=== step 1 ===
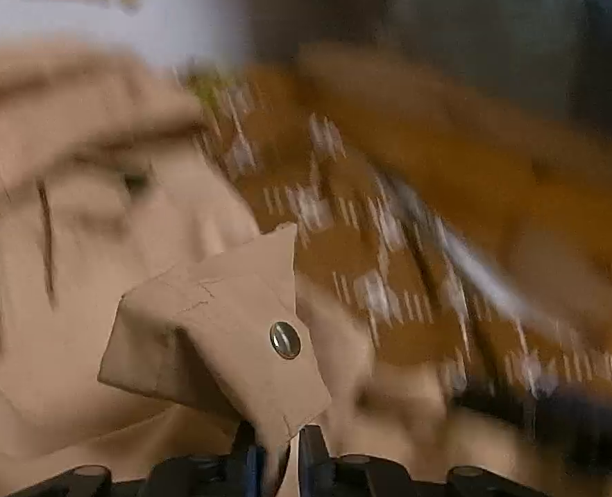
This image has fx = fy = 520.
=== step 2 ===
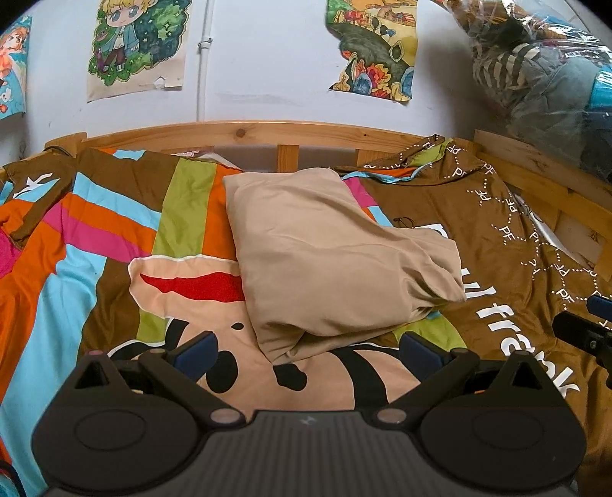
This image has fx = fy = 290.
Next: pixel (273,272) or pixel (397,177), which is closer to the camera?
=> Pixel (273,272)
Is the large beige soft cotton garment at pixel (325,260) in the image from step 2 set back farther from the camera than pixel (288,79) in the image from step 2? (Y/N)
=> N
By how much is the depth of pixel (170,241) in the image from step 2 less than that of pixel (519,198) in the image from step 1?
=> 9.7 centimetres
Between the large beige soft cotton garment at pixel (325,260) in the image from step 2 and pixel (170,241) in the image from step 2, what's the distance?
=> ~24.4 centimetres
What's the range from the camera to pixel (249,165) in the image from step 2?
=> ~60.2 centimetres
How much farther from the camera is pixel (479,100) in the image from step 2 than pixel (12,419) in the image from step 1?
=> 46.7 centimetres
